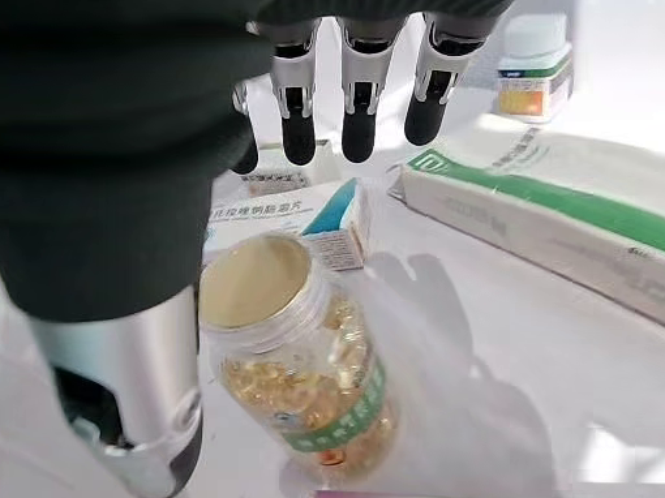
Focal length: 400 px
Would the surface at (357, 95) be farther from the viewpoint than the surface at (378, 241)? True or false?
false
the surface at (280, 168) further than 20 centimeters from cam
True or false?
true
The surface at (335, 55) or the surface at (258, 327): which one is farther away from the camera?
surface at (335, 55)
